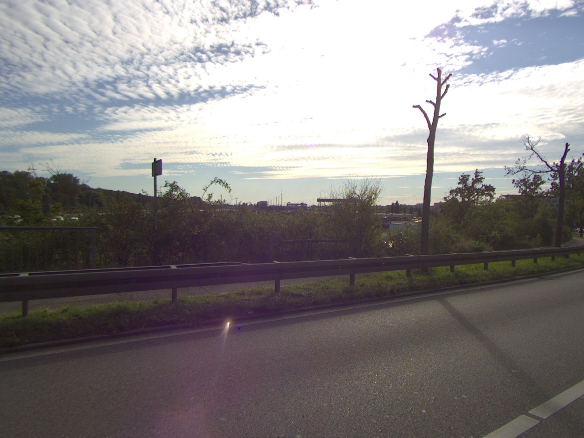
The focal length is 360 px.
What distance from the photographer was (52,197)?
468 inches

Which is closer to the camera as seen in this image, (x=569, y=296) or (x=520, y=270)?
(x=569, y=296)

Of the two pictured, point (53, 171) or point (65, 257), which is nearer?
point (65, 257)

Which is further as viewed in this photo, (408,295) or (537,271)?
(537,271)

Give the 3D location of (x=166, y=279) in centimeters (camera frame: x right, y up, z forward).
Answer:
(-193, -89, 546)

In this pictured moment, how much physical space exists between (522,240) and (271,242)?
2080 centimetres

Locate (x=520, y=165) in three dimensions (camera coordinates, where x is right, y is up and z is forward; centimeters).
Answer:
(1203, 270, 1934)

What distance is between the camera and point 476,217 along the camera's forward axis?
26.6 metres

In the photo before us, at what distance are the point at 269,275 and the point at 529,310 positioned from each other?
4.75 m

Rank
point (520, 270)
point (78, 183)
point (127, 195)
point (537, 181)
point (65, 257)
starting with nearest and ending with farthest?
point (65, 257), point (127, 195), point (520, 270), point (78, 183), point (537, 181)

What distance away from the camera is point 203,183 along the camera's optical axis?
10.8 meters

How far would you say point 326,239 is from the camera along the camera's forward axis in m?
11.7

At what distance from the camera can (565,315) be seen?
6.34 metres

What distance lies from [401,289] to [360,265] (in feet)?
3.52

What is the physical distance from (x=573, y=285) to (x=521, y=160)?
11.6 meters

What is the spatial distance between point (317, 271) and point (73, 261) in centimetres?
628

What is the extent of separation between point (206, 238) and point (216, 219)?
24.4 inches

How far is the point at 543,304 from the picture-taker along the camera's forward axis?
7.18m

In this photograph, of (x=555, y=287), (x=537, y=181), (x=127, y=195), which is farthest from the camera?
(x=537, y=181)

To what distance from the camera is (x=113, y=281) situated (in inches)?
200

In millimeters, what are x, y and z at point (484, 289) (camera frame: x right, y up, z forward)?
(4584, -1624, 8698)

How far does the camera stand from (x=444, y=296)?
7.83 meters

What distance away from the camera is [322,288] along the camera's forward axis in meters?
7.24
